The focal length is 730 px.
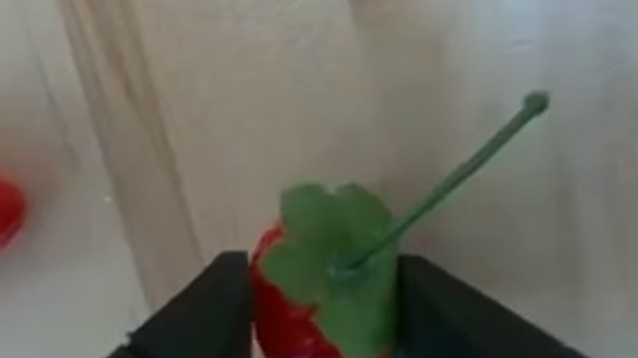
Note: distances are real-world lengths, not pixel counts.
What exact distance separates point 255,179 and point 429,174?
27mm

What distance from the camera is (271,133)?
4.46 inches

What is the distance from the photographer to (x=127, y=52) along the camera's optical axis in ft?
0.37

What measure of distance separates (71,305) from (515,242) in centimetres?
7.2

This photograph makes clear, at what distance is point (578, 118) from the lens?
0.360 feet

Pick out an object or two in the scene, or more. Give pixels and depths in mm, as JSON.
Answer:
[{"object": "thin green stem", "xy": [463, 167], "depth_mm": 112}, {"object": "small red berry", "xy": [300, 336], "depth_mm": 99}]

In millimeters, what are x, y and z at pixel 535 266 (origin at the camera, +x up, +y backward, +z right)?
(-13, -113, 32)

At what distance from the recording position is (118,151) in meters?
0.12

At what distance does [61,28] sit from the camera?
0.11m

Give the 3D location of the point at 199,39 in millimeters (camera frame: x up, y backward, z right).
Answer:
(22, -112, -19)

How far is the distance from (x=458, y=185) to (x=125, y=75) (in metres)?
0.06

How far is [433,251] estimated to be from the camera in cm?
11.4

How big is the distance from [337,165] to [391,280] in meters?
0.02

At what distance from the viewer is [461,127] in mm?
111

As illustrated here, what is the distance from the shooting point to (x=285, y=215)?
10.5 cm
